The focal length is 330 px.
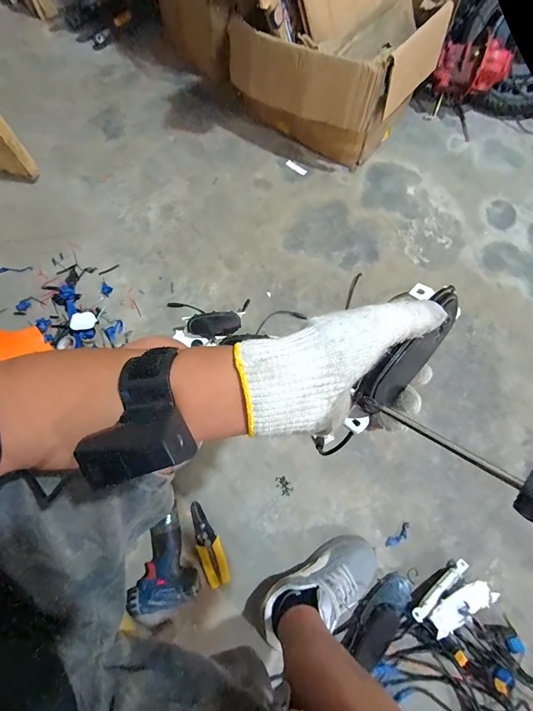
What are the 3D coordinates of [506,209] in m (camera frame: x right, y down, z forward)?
(0.720, -0.441, 1.013)

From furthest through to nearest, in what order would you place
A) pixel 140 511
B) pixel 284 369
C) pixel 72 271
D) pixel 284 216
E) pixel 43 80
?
pixel 43 80
pixel 284 216
pixel 72 271
pixel 140 511
pixel 284 369

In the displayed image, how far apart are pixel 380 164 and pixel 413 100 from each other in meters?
0.271

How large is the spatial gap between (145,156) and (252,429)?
1.195 meters

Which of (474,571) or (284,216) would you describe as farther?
(284,216)

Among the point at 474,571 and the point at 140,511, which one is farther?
the point at 474,571

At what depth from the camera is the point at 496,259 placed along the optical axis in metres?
0.969

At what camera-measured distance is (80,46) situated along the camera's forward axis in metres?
1.083

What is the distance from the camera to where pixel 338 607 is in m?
0.617

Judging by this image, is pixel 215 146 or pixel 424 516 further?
pixel 215 146

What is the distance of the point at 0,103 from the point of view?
1.092 metres

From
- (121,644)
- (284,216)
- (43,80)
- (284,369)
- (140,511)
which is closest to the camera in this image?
(284,369)

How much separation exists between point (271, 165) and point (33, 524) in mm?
1044

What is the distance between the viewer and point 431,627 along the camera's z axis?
2.199ft

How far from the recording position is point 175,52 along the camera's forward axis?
1.119m

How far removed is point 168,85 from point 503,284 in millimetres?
1318

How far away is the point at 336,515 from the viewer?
76.1 cm

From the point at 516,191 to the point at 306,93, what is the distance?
2.329ft

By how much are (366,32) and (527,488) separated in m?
1.125

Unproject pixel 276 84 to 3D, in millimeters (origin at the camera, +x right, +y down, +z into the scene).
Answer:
(26, -751, 905)

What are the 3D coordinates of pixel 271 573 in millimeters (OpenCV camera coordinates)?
(8, 456, 716)

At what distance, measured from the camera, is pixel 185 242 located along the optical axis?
98.4 centimetres

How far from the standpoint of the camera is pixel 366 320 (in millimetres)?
218
